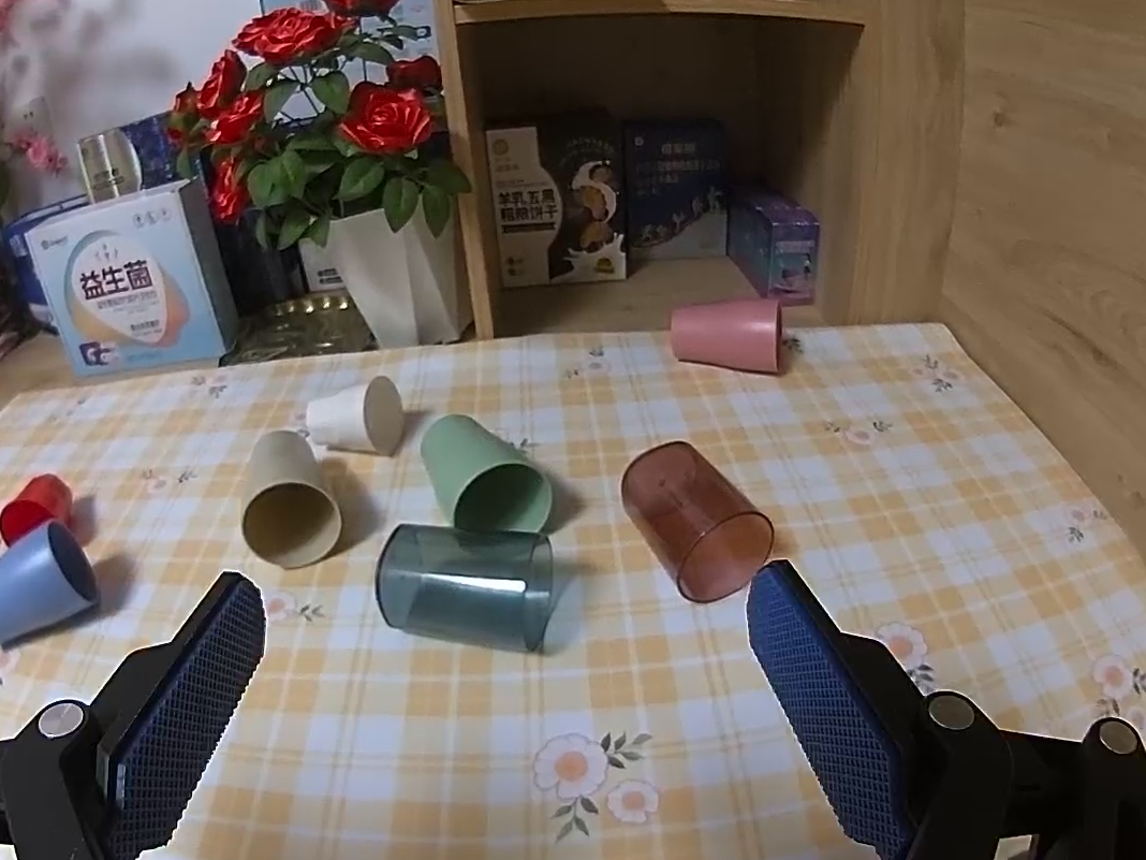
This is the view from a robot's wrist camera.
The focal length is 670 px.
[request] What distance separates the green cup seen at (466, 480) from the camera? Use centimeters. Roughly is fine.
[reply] 42 centimeters
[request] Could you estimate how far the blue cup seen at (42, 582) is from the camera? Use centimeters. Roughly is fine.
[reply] 38 centimeters
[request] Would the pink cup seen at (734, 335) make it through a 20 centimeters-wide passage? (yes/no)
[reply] yes
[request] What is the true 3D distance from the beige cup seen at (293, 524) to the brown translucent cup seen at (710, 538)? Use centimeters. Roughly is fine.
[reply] 30 centimeters
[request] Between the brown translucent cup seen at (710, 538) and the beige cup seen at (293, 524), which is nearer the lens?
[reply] the brown translucent cup
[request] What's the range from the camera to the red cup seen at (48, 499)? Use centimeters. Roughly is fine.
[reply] 47 centimeters
